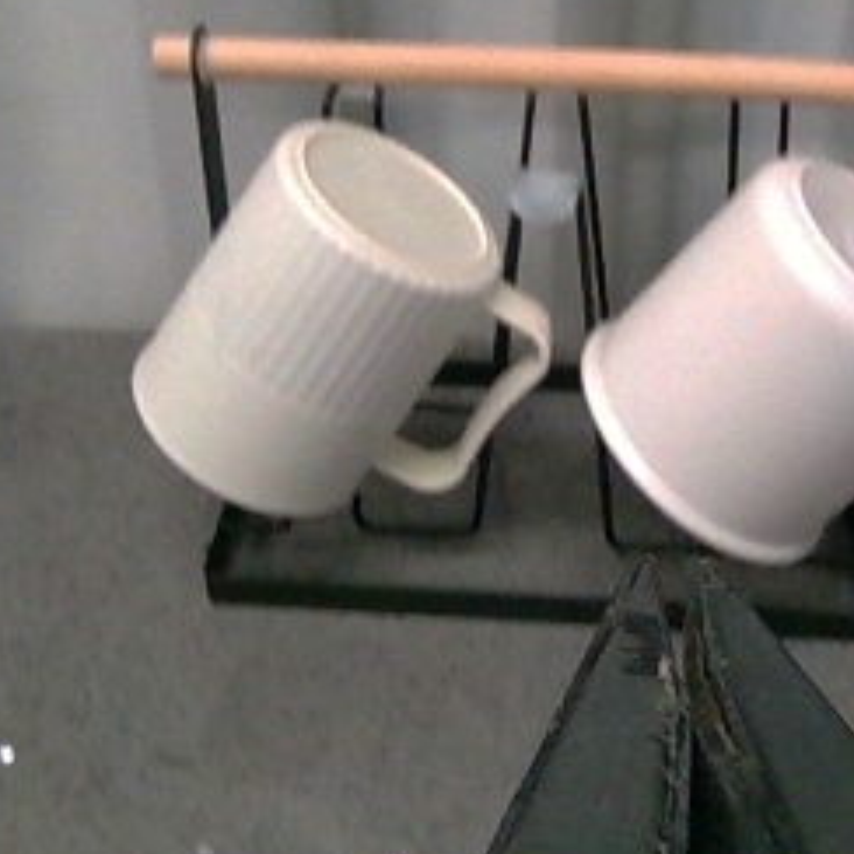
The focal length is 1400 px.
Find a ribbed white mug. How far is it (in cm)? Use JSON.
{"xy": [337, 281], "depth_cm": 38.4}
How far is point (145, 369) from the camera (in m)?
0.433
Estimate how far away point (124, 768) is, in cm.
41.8
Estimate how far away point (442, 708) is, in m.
0.438
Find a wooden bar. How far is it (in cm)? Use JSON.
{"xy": [229, 54], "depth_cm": 44.8}
